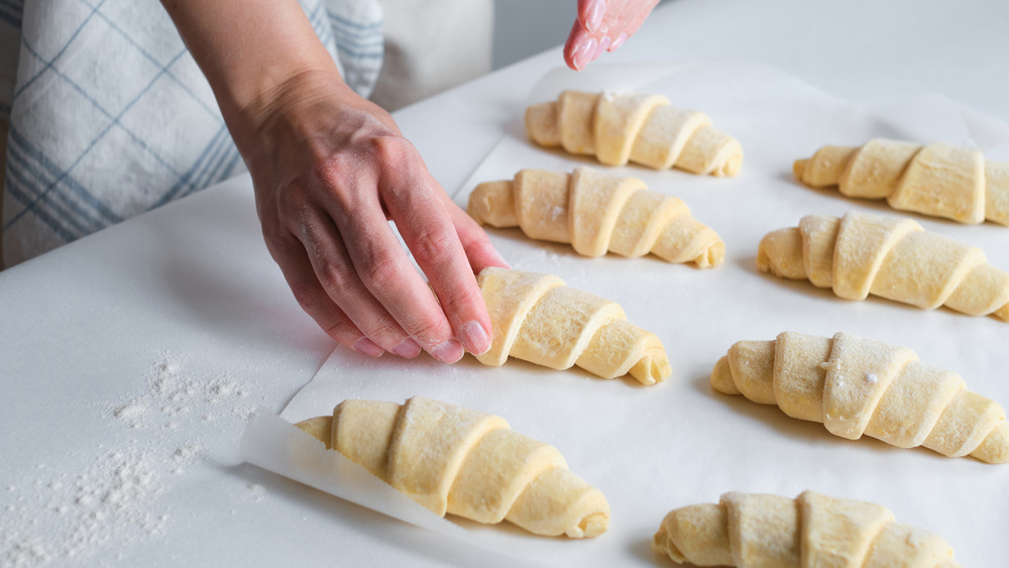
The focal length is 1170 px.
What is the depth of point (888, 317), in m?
0.558
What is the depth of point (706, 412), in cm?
50.8
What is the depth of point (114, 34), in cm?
62.6
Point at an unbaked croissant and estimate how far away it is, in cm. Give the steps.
Position in the image: (465, 463)
Edges: (305, 421), (607, 515)
Apparent span = √((607 - 305)² + (515 - 421)²) = 316 px
True span ≈ 12.3 cm
Depth = focal length × true span / apparent span = 1170 × 12.3 / 316 = 45.5 cm
